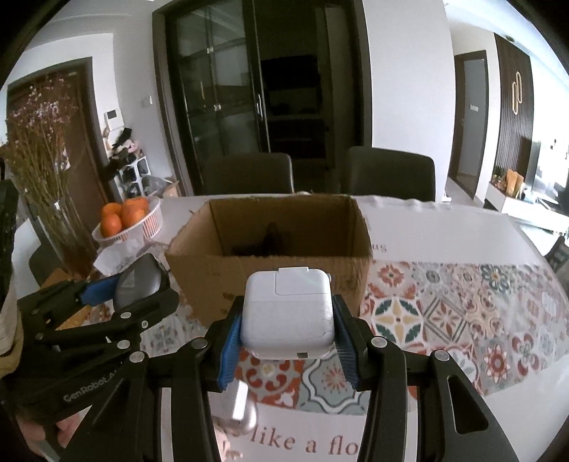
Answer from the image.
Between the brown cardboard box at pixel (235, 238) and the white charger block at pixel (287, 321), the one lying at greater depth is the brown cardboard box.
The breadth of the white charger block at pixel (287, 321) is about 42 mm.
